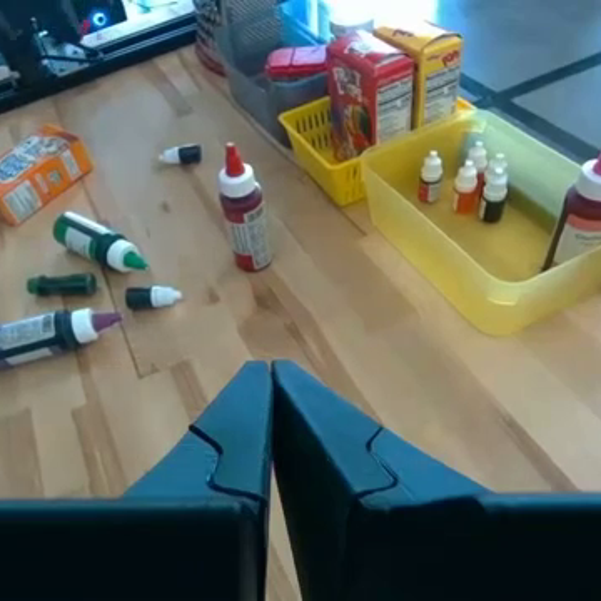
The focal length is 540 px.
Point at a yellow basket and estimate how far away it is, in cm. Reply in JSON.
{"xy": [488, 286], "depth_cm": 35.3}
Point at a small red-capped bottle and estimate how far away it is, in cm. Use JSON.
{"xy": [595, 199], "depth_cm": 34.8}
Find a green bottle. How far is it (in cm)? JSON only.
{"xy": [87, 239], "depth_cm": 50.6}
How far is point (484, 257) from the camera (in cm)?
44.2
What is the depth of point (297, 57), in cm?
55.0
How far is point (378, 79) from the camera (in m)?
0.435
